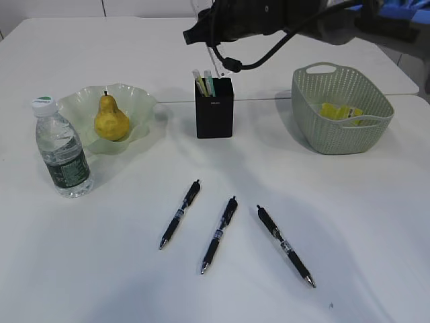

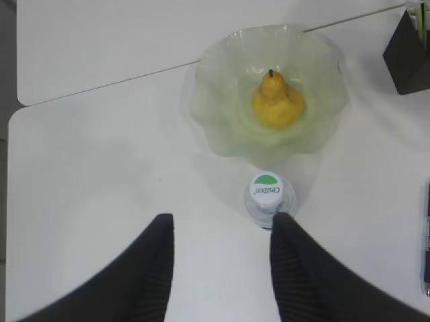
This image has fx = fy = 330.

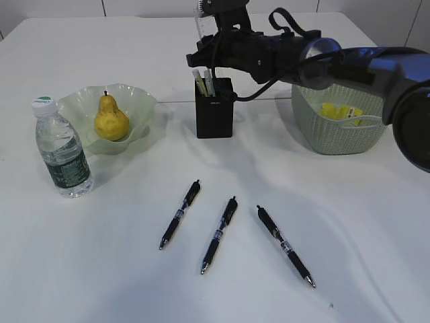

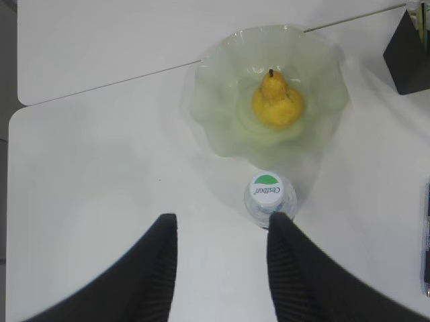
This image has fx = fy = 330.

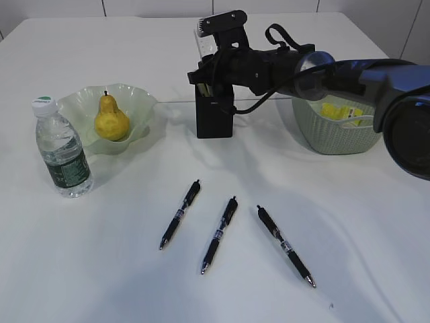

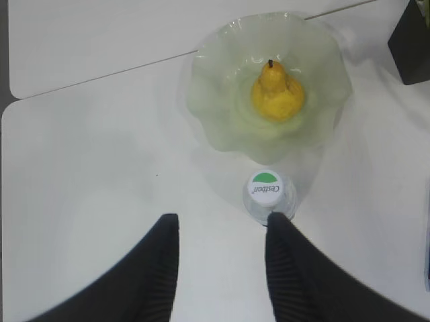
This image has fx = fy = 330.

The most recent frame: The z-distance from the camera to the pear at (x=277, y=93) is 0.425 meters.
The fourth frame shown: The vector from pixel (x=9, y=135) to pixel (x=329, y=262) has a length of 0.649 meters.
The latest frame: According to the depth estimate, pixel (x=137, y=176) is 0.507 meters from the camera.
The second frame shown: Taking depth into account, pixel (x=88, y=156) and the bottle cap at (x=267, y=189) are 0.358 meters apart.
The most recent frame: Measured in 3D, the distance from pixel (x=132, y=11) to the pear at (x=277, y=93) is 0.330 meters.
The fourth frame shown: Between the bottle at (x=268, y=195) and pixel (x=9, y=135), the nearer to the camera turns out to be the bottle at (x=268, y=195).
